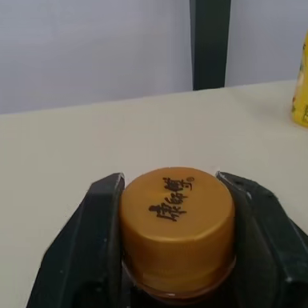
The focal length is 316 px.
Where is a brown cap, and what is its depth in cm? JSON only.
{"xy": [177, 228], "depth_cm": 7.3}
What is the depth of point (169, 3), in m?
0.597
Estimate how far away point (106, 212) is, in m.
0.071
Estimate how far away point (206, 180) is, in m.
0.089
